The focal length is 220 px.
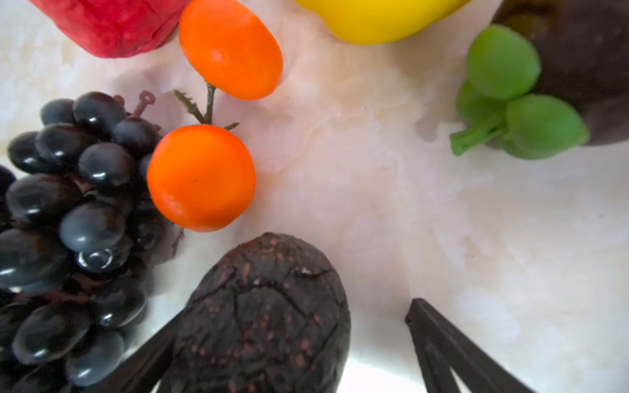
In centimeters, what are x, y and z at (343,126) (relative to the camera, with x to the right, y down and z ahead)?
(1.8, -2.9, 10.8)

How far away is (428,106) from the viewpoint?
102 mm

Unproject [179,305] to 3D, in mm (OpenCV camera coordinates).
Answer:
(-68, 58, 118)

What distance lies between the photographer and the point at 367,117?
4.19 inches

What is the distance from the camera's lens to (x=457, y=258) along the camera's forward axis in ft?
0.315

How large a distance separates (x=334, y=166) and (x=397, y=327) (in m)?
0.074

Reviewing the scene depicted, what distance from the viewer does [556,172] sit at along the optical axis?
0.091m

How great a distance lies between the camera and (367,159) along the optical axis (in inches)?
4.15

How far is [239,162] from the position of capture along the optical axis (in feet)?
0.308

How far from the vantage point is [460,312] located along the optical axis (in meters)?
0.094

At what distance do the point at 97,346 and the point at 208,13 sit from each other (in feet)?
0.430

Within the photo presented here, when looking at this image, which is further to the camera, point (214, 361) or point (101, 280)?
point (101, 280)

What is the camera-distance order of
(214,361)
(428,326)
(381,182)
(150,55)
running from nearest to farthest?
1. (214,361)
2. (428,326)
3. (381,182)
4. (150,55)

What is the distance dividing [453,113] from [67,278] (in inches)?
6.95

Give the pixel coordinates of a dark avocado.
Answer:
(268, 271)

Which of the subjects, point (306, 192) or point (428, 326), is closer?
point (428, 326)

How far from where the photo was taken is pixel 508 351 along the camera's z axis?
3.57 inches

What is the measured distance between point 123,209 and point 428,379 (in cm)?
13.8
